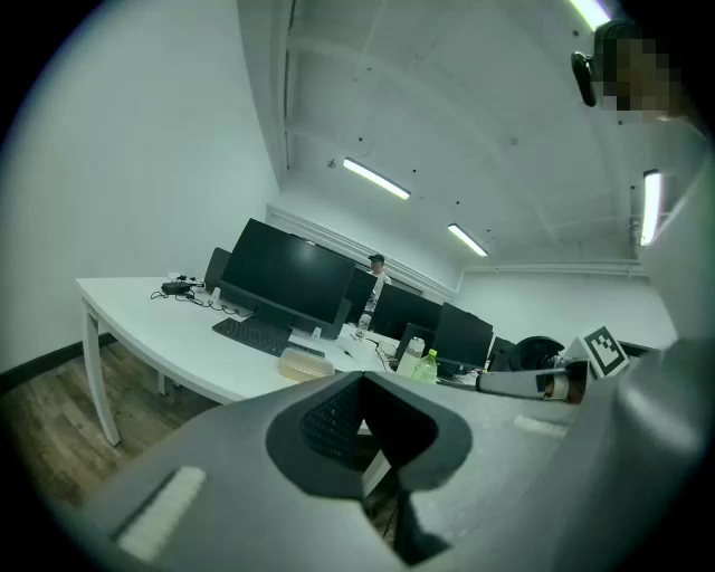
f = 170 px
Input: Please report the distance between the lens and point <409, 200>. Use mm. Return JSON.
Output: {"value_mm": 3192}
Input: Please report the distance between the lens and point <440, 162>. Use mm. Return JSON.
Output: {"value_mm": 2115}
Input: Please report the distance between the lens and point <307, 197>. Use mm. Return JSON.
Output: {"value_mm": 3330}
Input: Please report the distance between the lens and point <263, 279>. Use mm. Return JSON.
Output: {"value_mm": 653}
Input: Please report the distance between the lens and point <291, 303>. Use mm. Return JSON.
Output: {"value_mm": 682}
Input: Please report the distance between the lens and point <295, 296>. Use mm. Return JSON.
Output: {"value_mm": 689}
